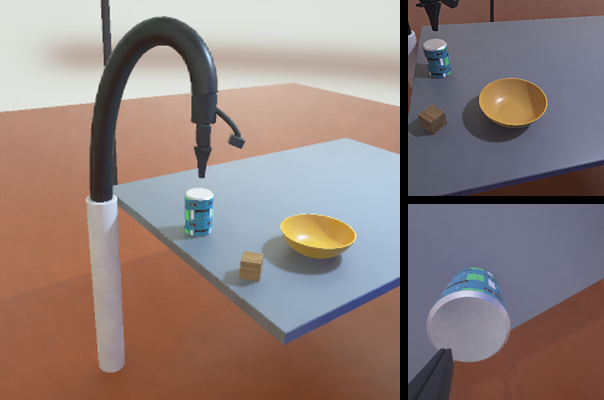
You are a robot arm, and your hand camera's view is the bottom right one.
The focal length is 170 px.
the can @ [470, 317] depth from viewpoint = 14 cm
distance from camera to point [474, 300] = 14 cm
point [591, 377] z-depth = 123 cm
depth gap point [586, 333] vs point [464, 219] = 87 cm
